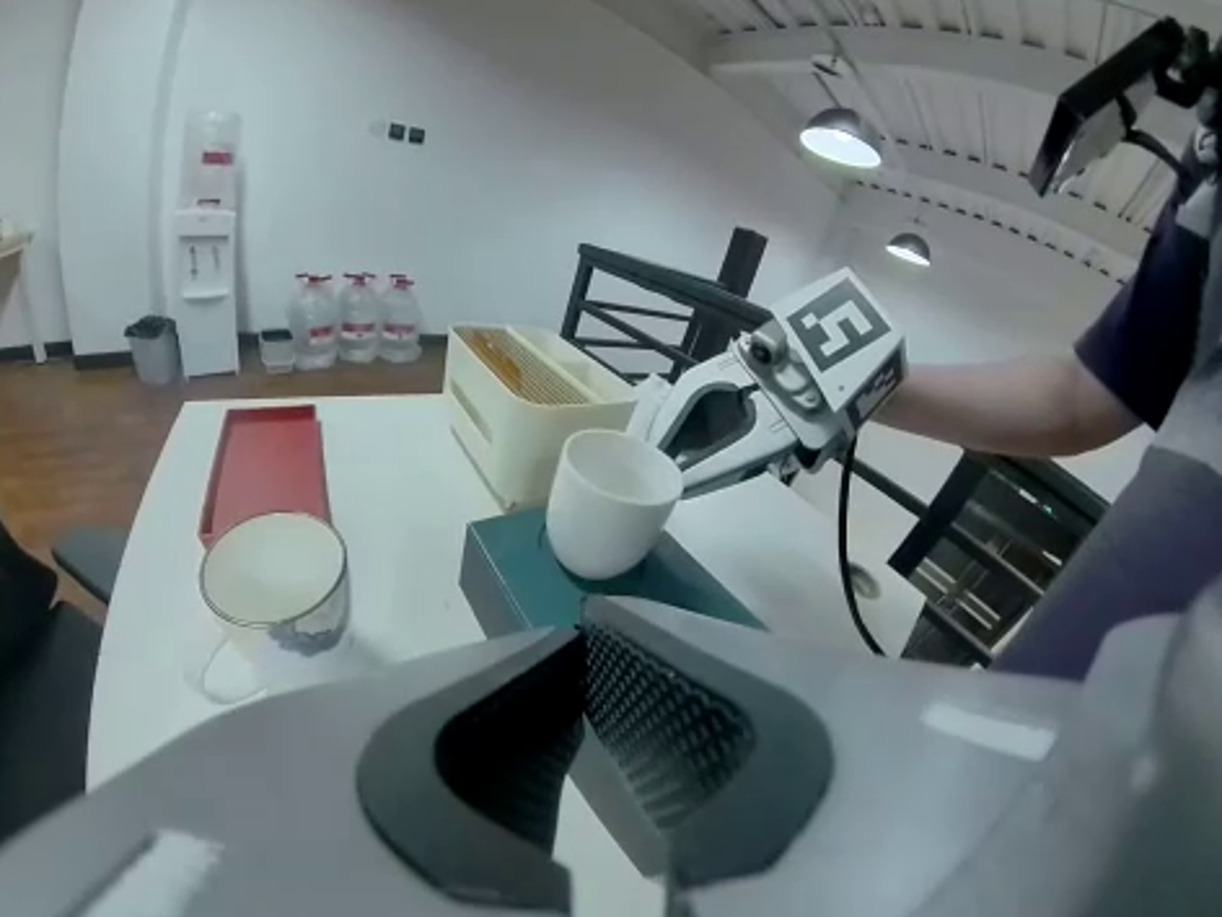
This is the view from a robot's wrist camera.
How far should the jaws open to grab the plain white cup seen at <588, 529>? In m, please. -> From the image, the width of the plain white cup seen at <588, 529> is estimated at 0.069 metres.
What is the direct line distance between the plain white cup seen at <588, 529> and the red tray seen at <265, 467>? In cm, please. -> The red tray seen at <265, 467> lies at a distance from the plain white cup seen at <588, 529> of about 32.9 centimetres.
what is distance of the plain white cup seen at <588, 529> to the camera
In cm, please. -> Measured from the camera, the plain white cup seen at <588, 529> is 22.4 centimetres away.
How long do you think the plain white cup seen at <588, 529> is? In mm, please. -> Along its longest axis, the plain white cup seen at <588, 529> measures 99 millimetres.
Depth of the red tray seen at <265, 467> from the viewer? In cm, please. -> The red tray seen at <265, 467> has a depth from the camera of 33.0 centimetres.
